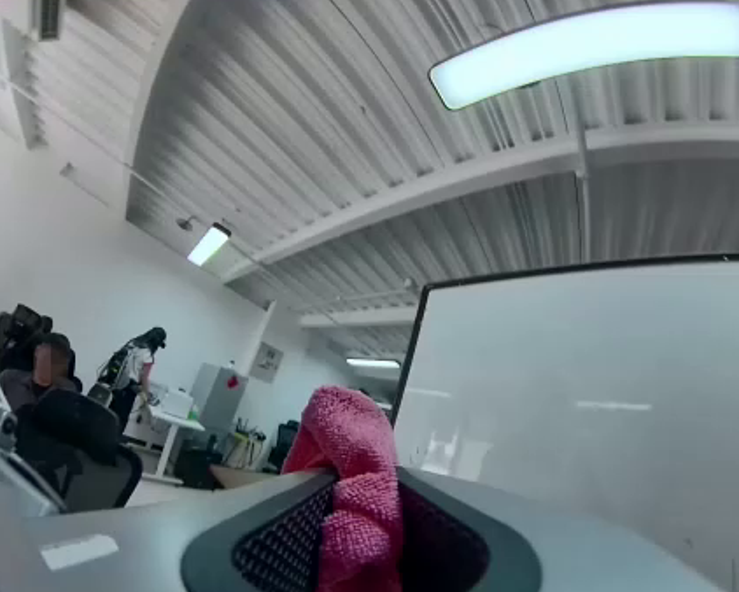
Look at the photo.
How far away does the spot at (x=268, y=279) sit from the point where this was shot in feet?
The camera is 10.8 ft from the spot at (x=268, y=279).
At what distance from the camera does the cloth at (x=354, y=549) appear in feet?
Depth: 0.2 ft.
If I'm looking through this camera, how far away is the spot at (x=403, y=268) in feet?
Its depth is about 8.3 ft.
